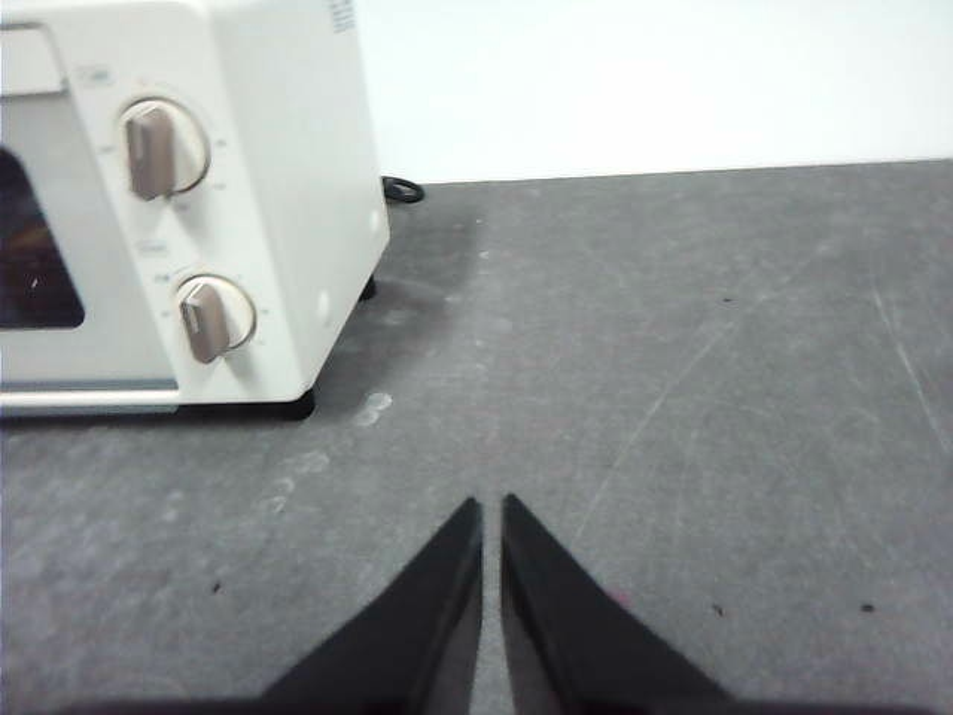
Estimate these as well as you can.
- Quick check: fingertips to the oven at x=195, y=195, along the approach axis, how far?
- ~17.8 centimetres
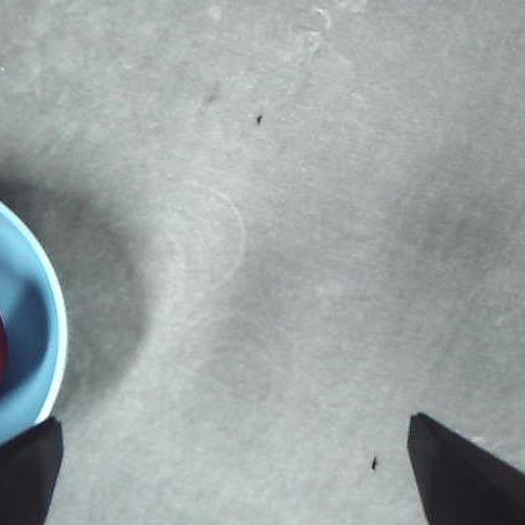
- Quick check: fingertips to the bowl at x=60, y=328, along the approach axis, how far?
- ~7.1 centimetres
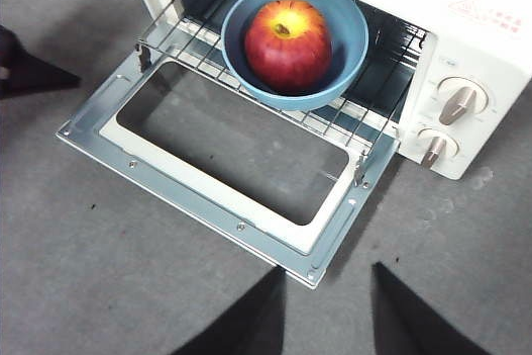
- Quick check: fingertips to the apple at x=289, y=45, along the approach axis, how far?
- ~26.9 centimetres
